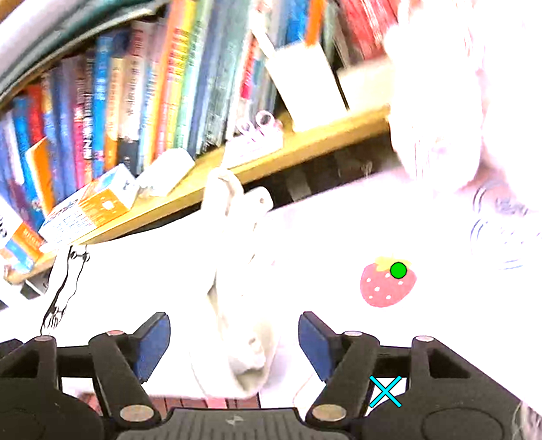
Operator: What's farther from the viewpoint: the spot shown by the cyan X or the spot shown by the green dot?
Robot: The spot shown by the green dot
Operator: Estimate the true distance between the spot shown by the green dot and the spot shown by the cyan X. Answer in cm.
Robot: 8.2 centimeters
